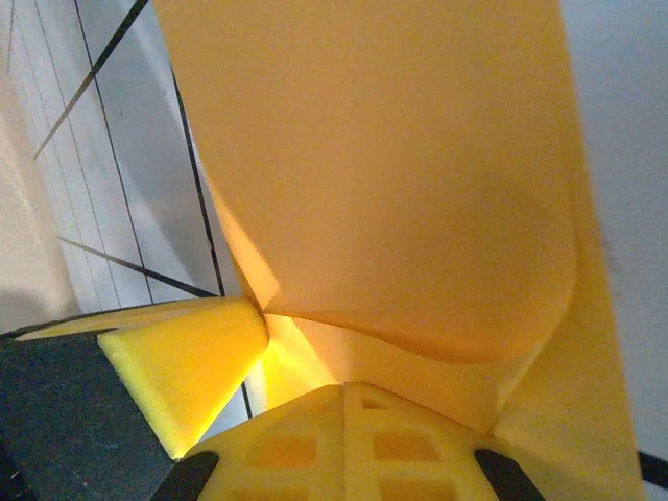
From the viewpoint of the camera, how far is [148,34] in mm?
133

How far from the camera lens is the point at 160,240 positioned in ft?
0.599

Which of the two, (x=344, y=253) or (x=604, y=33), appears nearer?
(x=604, y=33)

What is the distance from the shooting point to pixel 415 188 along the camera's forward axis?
0.223ft

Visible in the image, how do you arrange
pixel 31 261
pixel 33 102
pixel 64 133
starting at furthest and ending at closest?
pixel 31 261
pixel 33 102
pixel 64 133

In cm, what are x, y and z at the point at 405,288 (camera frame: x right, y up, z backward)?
(1.3, -0.6, -7.5)

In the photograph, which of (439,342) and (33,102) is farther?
(33,102)

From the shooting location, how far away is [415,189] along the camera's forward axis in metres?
0.068

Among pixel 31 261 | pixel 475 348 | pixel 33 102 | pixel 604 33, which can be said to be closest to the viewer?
pixel 604 33

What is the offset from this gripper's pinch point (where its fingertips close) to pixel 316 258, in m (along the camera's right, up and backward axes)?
(-0.006, 0.034, 0.000)

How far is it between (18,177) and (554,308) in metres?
0.672

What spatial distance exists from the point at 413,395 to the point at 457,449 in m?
0.017

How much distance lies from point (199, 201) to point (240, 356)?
0.056m

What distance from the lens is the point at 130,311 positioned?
0.405 ft

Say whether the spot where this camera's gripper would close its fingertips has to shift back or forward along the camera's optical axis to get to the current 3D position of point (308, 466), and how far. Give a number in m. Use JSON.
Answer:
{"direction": "back", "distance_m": 0.033}

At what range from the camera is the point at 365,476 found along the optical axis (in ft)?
0.188

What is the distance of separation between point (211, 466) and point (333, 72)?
6.8 cm

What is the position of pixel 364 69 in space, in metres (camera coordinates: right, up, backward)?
(0.005, 0.031, -0.069)

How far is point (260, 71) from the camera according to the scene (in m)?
0.091

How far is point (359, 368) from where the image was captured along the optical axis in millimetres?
91

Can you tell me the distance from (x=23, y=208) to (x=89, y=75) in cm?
45.6

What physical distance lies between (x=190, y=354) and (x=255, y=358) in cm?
1.9

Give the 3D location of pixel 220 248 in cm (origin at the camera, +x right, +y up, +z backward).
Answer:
(-3.6, 0.2, -13.3)

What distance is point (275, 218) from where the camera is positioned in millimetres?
102

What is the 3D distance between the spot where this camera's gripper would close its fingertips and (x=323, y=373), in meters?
0.011

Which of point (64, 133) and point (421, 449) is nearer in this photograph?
point (421, 449)

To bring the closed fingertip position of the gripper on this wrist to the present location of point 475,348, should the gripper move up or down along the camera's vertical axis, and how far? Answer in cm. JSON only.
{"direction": "up", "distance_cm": 1.9}
